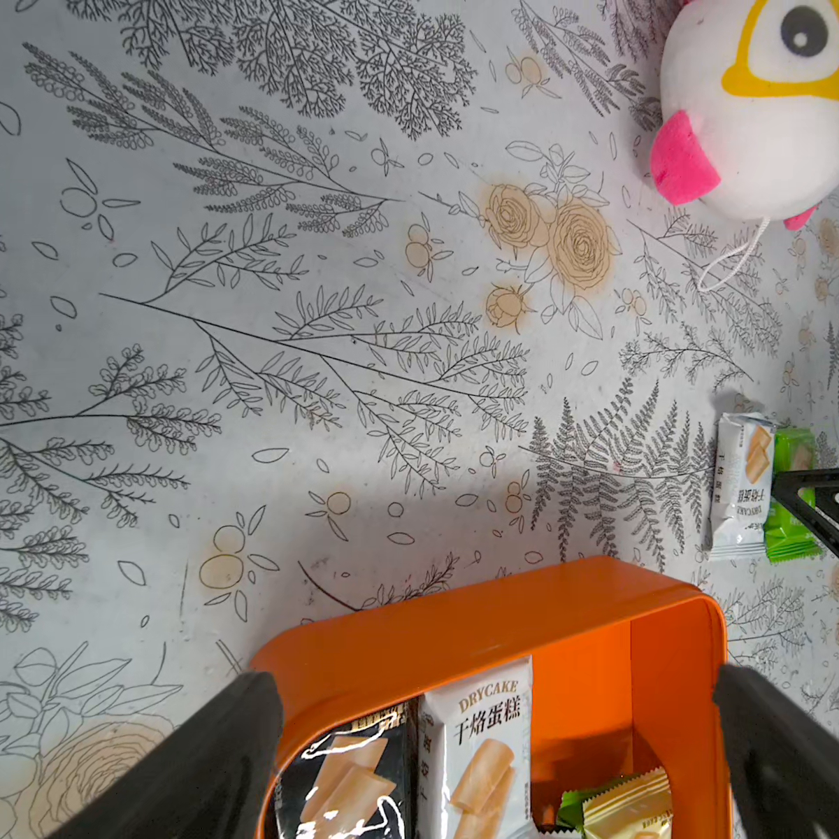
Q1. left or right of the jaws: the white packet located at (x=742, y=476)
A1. right

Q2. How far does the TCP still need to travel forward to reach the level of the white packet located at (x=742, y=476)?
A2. 17.4cm

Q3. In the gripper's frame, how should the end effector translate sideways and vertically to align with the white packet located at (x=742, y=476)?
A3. right: 15.0cm and down: 6.5cm

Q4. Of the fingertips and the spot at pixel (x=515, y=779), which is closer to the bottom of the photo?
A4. the spot at pixel (x=515, y=779)

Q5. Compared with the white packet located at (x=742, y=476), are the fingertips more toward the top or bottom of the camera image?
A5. bottom

